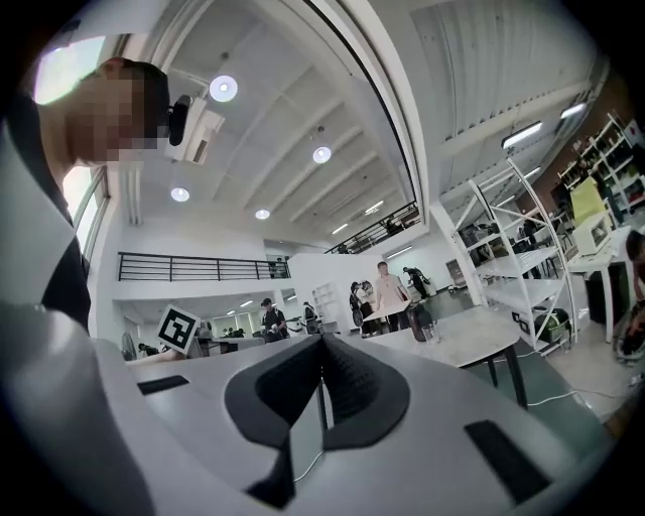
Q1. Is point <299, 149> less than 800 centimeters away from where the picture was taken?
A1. yes

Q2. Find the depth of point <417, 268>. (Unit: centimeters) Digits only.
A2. 578.2

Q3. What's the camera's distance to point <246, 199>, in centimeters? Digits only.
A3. 565.9

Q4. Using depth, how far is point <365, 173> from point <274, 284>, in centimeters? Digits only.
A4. 630.9

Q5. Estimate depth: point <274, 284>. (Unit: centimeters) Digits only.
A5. 578.2

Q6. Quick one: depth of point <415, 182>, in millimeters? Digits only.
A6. 2442

